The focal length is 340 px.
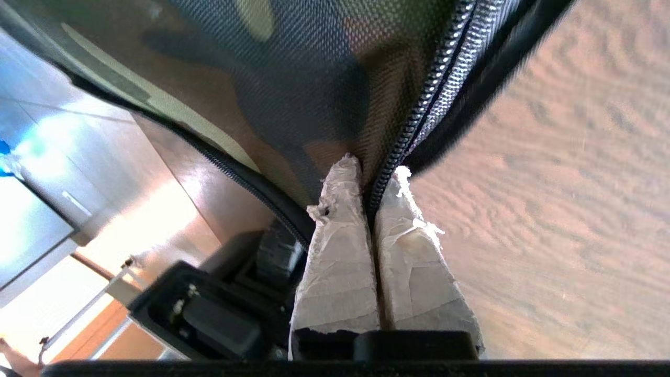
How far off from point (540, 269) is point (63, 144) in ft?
3.745

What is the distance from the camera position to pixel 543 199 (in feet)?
0.982

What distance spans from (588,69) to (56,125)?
1.064m

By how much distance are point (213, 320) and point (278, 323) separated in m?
0.064

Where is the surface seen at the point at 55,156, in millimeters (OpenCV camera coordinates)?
(-890, -109, 1077)

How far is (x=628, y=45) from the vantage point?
0.647ft

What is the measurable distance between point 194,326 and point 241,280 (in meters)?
0.072

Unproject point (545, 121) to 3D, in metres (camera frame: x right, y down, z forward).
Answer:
(0.158, -0.051, 0.251)

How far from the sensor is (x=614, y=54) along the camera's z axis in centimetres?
20.3

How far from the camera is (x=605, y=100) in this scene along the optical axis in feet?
0.729

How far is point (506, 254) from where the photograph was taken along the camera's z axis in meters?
0.373

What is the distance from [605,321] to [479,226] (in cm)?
18.1

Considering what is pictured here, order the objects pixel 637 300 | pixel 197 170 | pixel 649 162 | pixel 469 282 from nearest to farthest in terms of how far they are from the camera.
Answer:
pixel 649 162, pixel 637 300, pixel 469 282, pixel 197 170

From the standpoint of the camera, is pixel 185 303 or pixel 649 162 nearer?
pixel 649 162

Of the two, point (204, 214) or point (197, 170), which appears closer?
point (197, 170)

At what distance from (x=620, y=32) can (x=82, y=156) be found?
114.0 cm

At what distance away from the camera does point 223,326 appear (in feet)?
1.079

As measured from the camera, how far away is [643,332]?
1.173 feet

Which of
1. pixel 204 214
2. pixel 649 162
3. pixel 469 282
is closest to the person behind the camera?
pixel 649 162

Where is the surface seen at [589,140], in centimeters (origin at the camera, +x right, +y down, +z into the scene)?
(18.6, -3.7, 24.5)

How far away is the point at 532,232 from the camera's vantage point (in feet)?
1.091

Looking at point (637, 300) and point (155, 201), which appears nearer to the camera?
point (637, 300)

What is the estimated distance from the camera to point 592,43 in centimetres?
20.5
